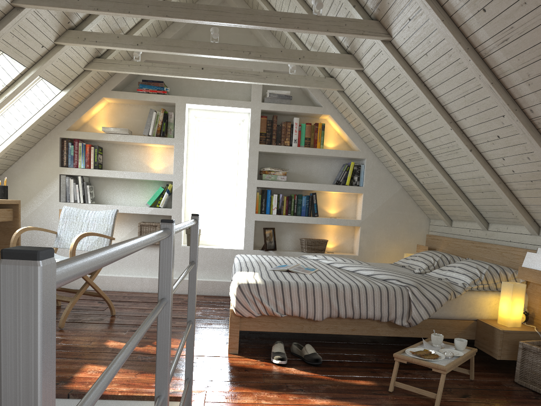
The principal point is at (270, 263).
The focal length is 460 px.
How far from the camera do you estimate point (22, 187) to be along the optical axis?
4.28 m

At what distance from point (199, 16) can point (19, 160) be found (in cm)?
257

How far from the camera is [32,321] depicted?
366mm

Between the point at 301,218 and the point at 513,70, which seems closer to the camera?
the point at 513,70

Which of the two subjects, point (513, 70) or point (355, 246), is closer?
point (513, 70)

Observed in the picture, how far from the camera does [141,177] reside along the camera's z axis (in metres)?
4.35

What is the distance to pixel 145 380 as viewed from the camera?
226 centimetres

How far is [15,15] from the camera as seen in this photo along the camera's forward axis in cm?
256

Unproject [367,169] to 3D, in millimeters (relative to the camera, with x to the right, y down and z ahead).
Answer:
(942, -908, 4489)

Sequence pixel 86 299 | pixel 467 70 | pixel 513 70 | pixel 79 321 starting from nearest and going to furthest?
pixel 513 70, pixel 467 70, pixel 79 321, pixel 86 299

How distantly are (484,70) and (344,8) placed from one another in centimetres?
110

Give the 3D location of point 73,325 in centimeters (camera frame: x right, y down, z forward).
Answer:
(-133, 42, 313)

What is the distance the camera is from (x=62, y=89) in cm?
373

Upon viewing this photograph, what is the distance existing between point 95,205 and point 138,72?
1299mm

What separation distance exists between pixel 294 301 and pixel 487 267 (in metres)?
1.30

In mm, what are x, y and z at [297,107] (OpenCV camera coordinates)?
(256, -1470, 4369)

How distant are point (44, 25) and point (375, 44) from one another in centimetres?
206

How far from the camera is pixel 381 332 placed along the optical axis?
2809 mm

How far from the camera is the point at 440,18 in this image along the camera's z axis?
2139mm

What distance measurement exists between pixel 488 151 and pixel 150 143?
9.51 ft

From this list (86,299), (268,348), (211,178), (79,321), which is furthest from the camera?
(211,178)

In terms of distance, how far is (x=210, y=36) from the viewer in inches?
174

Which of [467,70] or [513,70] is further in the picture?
[467,70]
